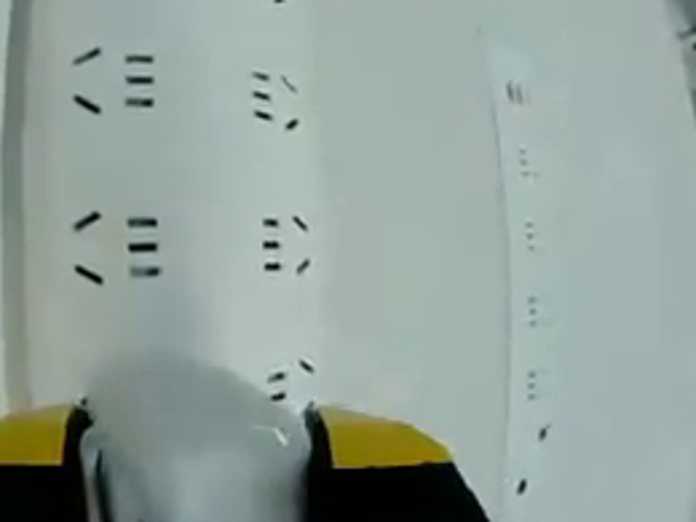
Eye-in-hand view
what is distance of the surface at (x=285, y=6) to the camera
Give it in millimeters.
178 mm, roughly.
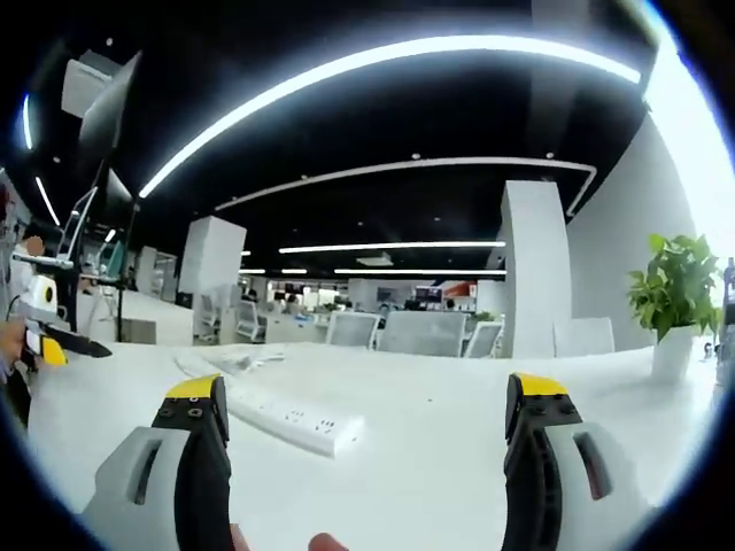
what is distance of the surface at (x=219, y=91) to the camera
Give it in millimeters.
1561 mm, roughly.
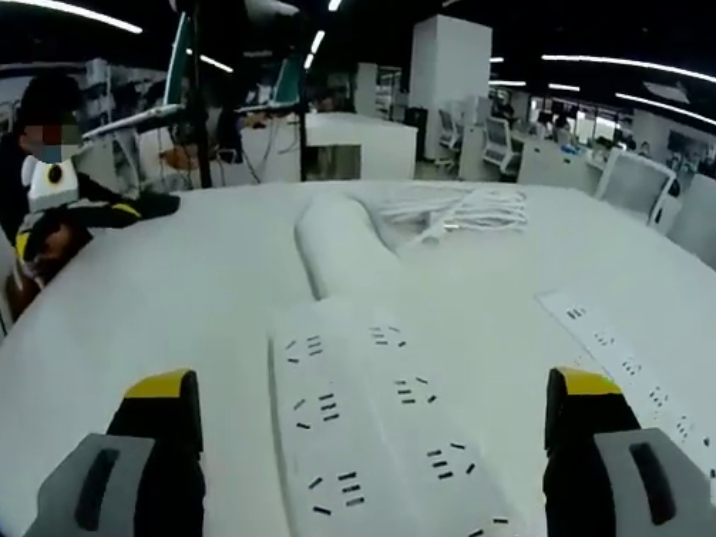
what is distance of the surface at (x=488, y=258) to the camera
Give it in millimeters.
344 mm, roughly.
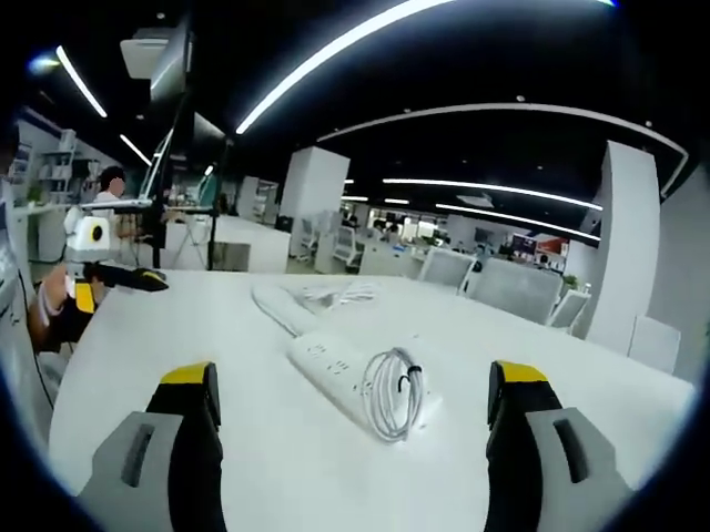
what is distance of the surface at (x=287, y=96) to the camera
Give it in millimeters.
2814 mm, roughly.
